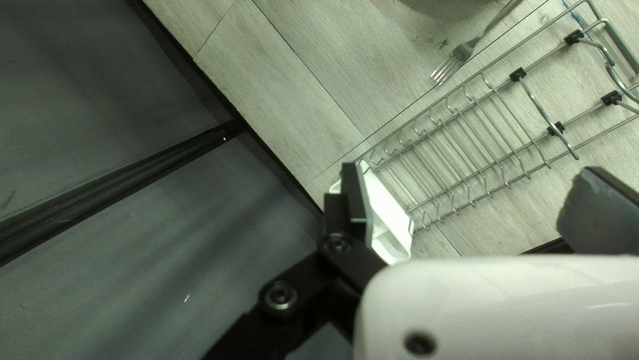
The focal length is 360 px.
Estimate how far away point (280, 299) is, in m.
0.093
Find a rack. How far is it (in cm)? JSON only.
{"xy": [456, 155], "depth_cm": 54.9}
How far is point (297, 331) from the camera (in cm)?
9.6
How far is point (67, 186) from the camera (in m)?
0.453
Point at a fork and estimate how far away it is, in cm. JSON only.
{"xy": [449, 66], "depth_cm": 50.5}
